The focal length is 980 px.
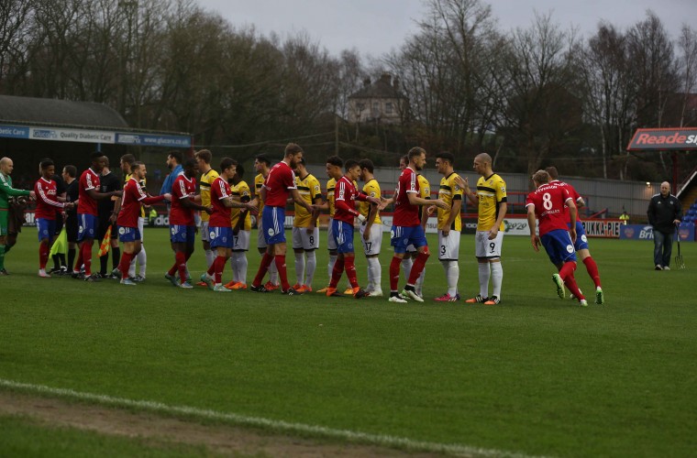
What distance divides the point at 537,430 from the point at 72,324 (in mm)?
5859

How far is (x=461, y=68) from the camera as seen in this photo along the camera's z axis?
67000mm

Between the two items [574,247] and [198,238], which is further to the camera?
[198,238]

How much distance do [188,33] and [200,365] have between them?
5483 cm

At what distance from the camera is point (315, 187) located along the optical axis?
15453mm

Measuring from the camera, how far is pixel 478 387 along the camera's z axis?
717 centimetres

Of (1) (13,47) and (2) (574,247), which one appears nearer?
(2) (574,247)

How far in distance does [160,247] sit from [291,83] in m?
41.5

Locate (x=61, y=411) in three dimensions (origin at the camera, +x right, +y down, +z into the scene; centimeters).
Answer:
(-182, 116, 621)

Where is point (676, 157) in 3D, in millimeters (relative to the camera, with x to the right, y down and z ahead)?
(16345, -3589, 48750)

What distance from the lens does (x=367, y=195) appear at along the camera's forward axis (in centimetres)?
1453

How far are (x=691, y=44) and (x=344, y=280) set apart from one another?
63548mm

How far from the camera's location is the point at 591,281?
18828mm

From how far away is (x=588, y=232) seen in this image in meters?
47.5

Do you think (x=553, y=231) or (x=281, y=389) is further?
(x=553, y=231)

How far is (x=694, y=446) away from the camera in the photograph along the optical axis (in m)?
5.60

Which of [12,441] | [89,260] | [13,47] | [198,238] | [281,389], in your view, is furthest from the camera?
[13,47]

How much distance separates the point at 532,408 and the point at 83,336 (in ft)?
15.5

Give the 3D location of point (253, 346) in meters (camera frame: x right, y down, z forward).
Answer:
(-0.86, 1.07, 8.91)

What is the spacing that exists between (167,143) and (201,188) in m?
39.7

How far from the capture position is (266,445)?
216 inches

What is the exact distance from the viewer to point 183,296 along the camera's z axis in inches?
542

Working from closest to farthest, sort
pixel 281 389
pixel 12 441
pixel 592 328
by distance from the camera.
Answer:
pixel 12 441 < pixel 281 389 < pixel 592 328
